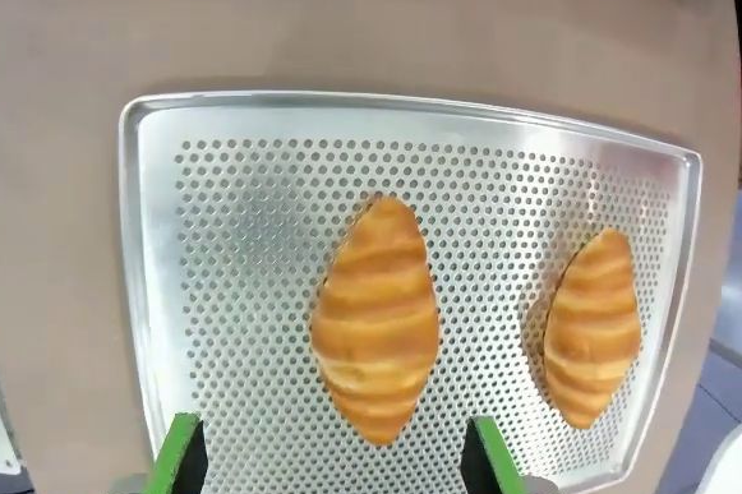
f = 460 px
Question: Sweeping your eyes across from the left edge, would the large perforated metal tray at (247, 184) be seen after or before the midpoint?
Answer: before

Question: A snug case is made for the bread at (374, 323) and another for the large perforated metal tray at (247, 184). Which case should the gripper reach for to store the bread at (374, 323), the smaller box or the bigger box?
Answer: the smaller box

